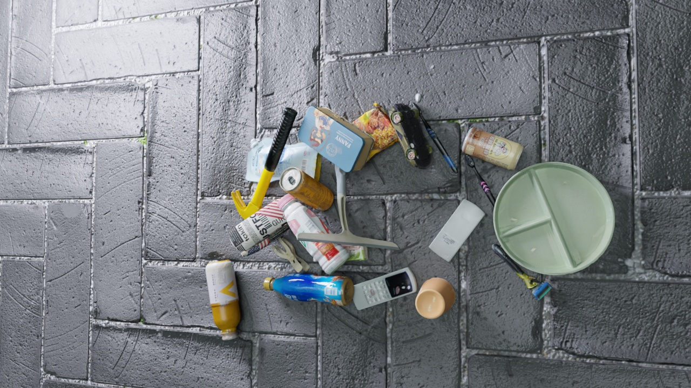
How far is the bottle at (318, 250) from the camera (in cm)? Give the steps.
Opposite edges: (282, 197), (340, 266)
Actual size ≈ 20.0 cm
Size in pixels = √((340 − 282)² + (266 − 197)²) = 90 px
Focal length ≈ 500 px
Distance = focal length × actual size / size in pixels = 500 × 20.0 / 90 = 111.1 cm
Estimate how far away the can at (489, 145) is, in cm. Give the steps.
Opposite edges: (464, 138), (519, 158)
Actual size ≈ 12.3 cm
Size in pixels = √((519 − 464)² + (158 − 138)²) = 59 px
Distance = focal length × actual size / size in pixels = 500 × 12.3 / 59 = 104.2 cm
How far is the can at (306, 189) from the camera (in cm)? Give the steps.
Opposite edges: (281, 174), (331, 205)
Actual size ≈ 13.2 cm
Size in pixels = √((331 − 281)² + (205 − 174)²) = 59 px
Distance = focal length × actual size / size in pixels = 500 × 13.2 / 59 = 111.9 cm
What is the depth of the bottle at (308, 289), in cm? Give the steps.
Opposite edges: (263, 285), (354, 291)
Actual size ≈ 20.9 cm
Size in pixels = √((354 − 263)² + (291 − 285)²) = 91 px
Distance = focal length × actual size / size in pixels = 500 × 20.9 / 91 = 114.8 cm
